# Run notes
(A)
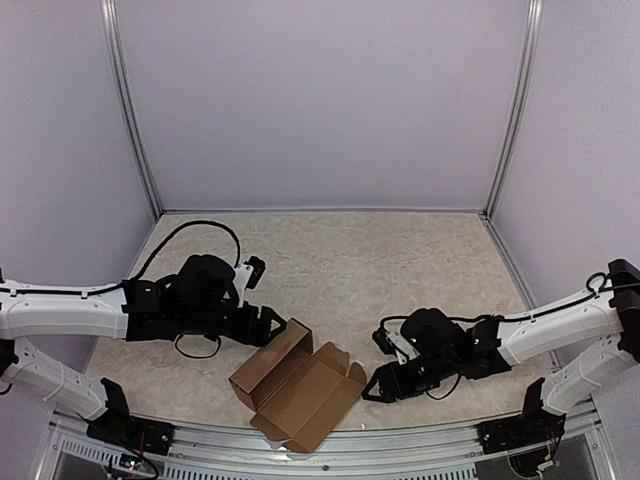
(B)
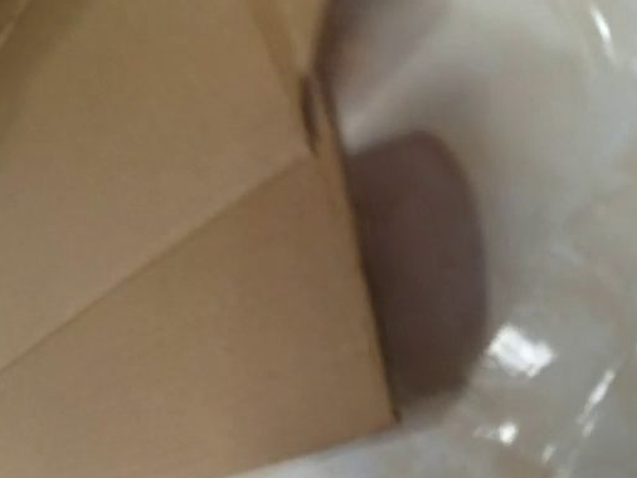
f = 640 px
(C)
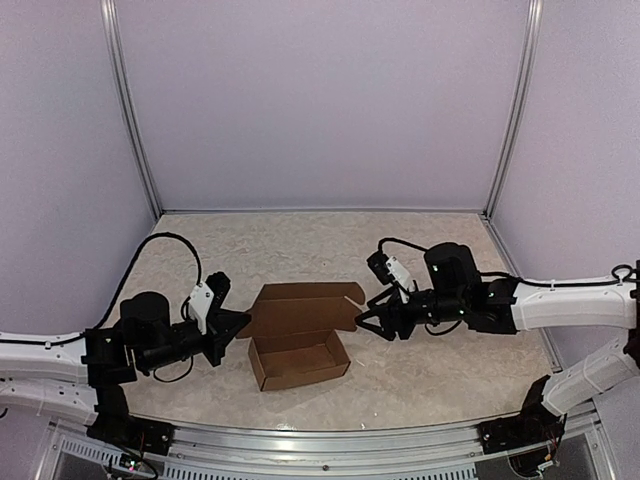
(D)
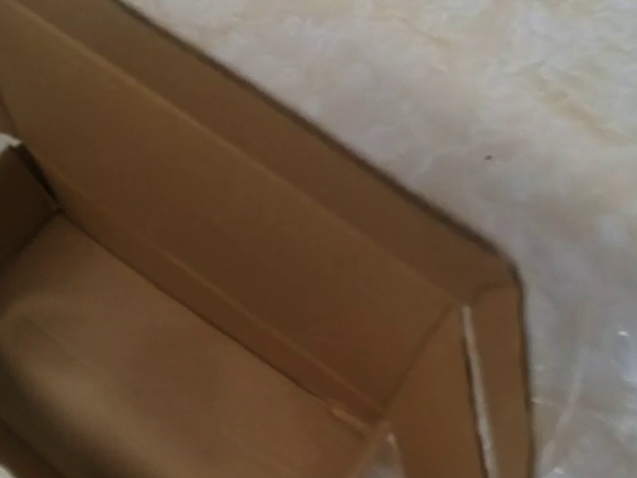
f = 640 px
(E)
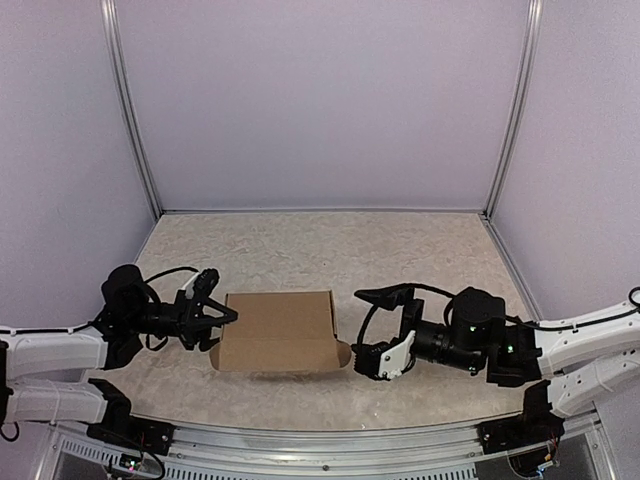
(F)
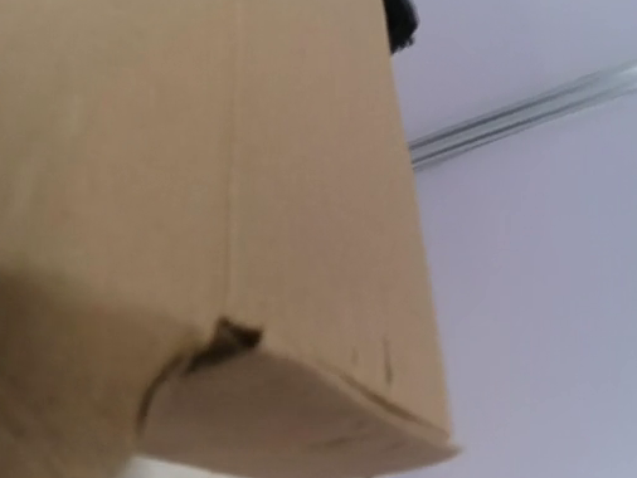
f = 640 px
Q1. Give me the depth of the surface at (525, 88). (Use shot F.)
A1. 87.0 cm

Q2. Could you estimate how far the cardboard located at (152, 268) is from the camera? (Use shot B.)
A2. 14.6 cm

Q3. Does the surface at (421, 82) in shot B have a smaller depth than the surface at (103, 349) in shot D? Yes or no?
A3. yes

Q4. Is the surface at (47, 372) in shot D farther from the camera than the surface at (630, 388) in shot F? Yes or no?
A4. no

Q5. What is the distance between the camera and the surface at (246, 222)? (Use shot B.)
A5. 12.8 cm

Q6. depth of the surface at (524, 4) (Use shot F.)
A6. 75.3 cm

